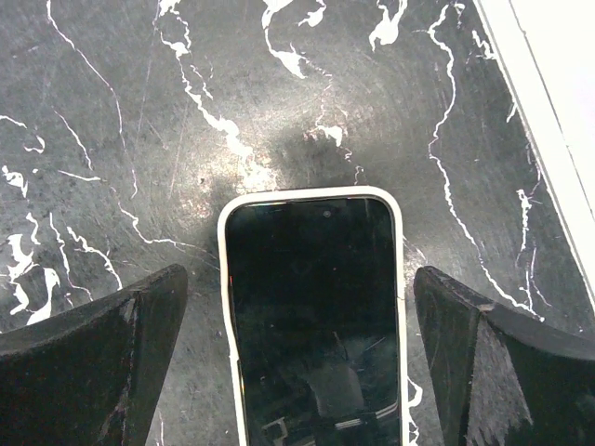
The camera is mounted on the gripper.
Tell me the distance from the camera to the spot at (119, 50). Report lengths in cm.

16.8 cm.

Which one is more distant from the lens: the spot at (442, 76) or the spot at (58, 339)?

The spot at (442, 76).

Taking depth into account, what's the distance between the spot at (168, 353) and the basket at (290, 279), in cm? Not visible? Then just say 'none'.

none

How far is it from the spot at (510, 256) over to the cream case at (311, 307), in cm? Not visible? Then just say 'none'.

9.3 cm.

